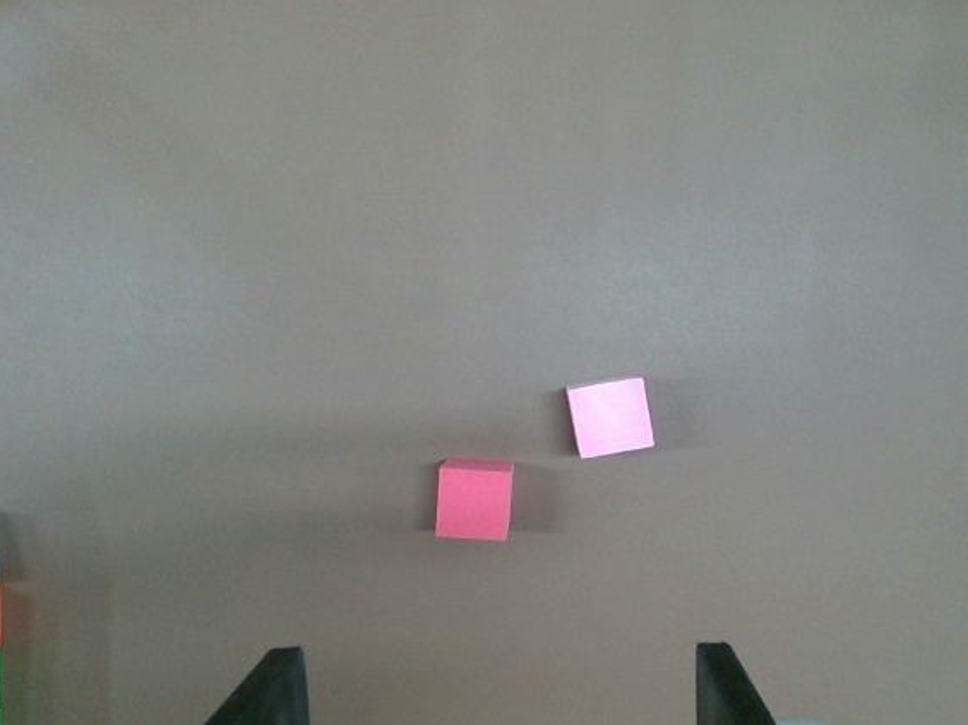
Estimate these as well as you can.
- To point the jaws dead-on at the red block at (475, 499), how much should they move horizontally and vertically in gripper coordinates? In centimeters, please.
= 4.6 left; 5.9 down
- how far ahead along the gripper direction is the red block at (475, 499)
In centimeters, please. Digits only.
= 39.1
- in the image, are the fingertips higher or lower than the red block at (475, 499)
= lower
